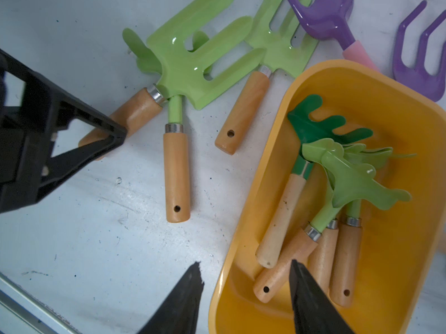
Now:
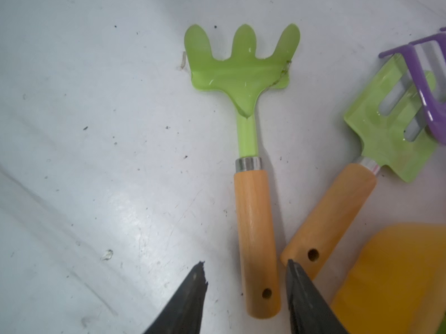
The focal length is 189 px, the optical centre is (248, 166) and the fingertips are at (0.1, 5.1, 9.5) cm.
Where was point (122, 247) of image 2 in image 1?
[126, 173]
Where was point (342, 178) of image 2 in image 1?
[248, 82]
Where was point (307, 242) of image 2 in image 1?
[226, 127]
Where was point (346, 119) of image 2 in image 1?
[248, 42]
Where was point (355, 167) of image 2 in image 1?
[256, 73]
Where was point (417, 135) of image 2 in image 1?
[303, 38]
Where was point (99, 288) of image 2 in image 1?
[121, 201]
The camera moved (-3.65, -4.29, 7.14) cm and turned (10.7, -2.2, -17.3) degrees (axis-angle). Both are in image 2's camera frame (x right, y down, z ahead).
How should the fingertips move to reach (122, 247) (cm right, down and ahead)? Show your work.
Match in image 1: (126, 173)
Lens distortion: small
Without the rotation = (126, 173) rotated by (-10.7, 2.2, 17.3) degrees = (133, 172)
Disparity in y = 172 - 247 = -75 px
Pixels from centre = 172 - 166 = 6 px
Depth = (focal length * move down - pixels from centre * move ahead) / disparity = (189 * (-4.29) - 6 * 7.14) / (-75) = (-810.81 - 42.84) / (-75) = -853.65 / (-75) = 11.4 cm
Right of the camera ≈ -7.6 cm
Down from the camera ≈ 4.6 cm
From the fingertips = (right, down, depth) - fingertips = (-7.6, 4.6, 11.4) - (0.1, 5.1, 9.5) = (-7.7, -0.5, 1.9) cm
Would closing now pinch that exact spot? no
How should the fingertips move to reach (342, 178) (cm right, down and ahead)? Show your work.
Match in image 1: (248, 82)
Lens distortion: small
Without the rotation = (248, 82) rotated by (-10.7, 2.2, 17.3) degrees = (273, 125)
Disparity in x = 273 - 342 = -69 px
Pixels from centre = 273 - 248 = 25 px
Depth = (focal length * move right - pixels from centre * move ahead) / disparity = (189 * (-3.65) - 25 * 7.14) / (-69) = (-689.85 - 178.5) / (-69) = -868.35 / (-69) = 12.6 cm
Right of the camera = (x - centre x) * depth / focal length = (342 - 248) * 12.6 / 189 = 6.3 cm
Down from the camera = (y - centre y) * depth / focal length = (178 - 166) * 12.6 / 189 = 0.8 cm
From the fingertips = (right, down, depth) - fingertips = (6.3, 0.8, 12.6) - (0.1, 5.1, 9.5) = (6.2, -4.3, 3.1) cm
Would closing now pinch that exact spot? no
